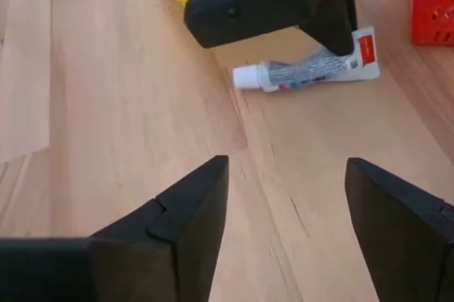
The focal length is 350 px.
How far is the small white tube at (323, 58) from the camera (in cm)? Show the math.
Actual size ≈ 10.0 cm
Edge pixels: (232, 71), (375, 52)
Size in the image = √((375 − 232)² + (71 − 52)²) = 144 px
Depth = focal length × actual size ÷ size in the image = 350 × 10.0 ÷ 144 = 24.3 cm
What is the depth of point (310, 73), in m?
0.233
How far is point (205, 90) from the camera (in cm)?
26.5
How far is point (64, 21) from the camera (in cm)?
33.2
